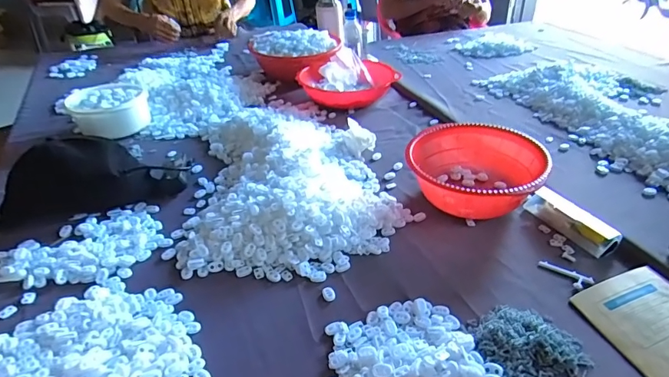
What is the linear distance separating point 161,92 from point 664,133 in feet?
3.95

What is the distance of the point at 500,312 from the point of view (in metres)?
0.52

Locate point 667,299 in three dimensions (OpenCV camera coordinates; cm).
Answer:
(44.0, 14.6, 51.3)

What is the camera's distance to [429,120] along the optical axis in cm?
105.3

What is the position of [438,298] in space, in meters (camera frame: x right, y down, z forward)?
(0.143, 0.150, 0.563)

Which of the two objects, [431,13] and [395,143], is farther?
[431,13]

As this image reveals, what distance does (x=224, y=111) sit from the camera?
1.14 metres

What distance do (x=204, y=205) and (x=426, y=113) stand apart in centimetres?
61.3

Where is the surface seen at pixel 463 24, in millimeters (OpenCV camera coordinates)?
(594, -741, 1955)

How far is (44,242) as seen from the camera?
74.1cm

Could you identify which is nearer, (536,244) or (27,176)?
(536,244)

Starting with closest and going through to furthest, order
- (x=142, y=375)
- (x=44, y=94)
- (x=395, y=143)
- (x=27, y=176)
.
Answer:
(x=142, y=375), (x=27, y=176), (x=395, y=143), (x=44, y=94)

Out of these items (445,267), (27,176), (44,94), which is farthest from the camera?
(44,94)

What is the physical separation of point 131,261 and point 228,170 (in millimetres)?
266

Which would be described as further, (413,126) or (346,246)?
(413,126)

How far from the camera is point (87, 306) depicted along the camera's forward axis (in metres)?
0.60

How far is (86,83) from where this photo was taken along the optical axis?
1425 mm

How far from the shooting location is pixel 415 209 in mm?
753

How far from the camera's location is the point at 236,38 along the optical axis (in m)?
1.76

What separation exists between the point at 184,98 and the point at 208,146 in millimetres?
238

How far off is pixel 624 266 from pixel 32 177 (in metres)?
0.95

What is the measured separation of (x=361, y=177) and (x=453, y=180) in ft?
0.58

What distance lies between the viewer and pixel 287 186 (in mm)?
726
